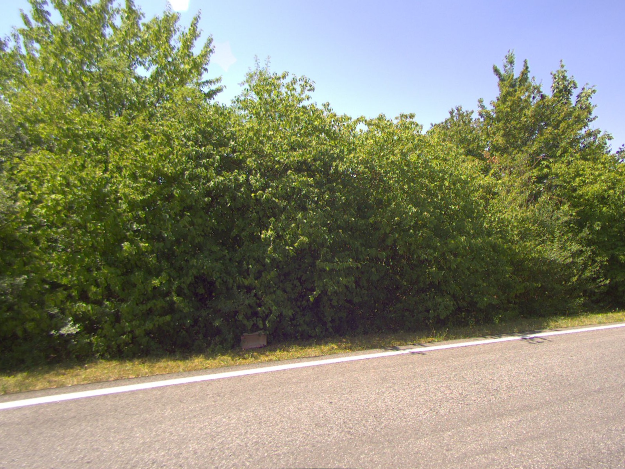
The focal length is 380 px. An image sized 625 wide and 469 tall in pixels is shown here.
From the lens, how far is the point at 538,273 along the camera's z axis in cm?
1092

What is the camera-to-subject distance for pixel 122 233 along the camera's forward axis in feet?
18.6

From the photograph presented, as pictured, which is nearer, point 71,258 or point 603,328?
point 71,258

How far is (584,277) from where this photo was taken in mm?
11481

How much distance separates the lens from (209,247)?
599 cm

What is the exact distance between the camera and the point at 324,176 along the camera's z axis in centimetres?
713

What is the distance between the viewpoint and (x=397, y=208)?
6.63 metres

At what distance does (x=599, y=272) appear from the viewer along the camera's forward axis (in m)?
11.6

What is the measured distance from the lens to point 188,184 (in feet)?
19.3

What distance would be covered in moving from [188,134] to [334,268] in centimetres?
325

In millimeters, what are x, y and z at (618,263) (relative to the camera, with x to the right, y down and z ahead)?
(9566, 869, 11774)

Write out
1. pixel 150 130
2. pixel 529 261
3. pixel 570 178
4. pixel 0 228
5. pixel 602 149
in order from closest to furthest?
pixel 0 228, pixel 150 130, pixel 529 261, pixel 570 178, pixel 602 149

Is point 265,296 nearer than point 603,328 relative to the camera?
Yes

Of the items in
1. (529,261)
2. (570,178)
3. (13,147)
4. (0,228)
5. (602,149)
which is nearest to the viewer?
(0,228)

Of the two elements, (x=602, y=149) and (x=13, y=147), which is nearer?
(x=13, y=147)

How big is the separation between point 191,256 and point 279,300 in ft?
5.42

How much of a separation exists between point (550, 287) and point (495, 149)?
475cm

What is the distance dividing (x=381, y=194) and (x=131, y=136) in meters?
4.39

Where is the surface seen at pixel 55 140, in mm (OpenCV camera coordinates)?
(-4579, -1610, 6974)

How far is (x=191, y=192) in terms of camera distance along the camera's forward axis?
585 centimetres

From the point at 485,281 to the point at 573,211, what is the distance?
518 centimetres

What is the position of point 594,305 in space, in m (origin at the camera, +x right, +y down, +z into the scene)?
(8.21, 1.99, 10.98)

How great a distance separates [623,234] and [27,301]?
14400 mm
